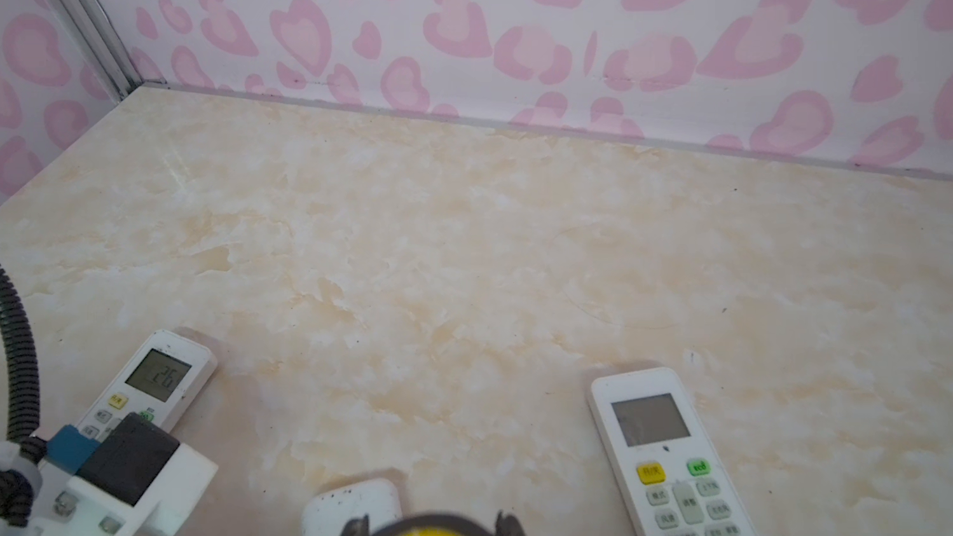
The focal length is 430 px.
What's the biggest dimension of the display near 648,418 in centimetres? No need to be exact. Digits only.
4
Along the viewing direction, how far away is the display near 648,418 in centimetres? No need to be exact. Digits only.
25
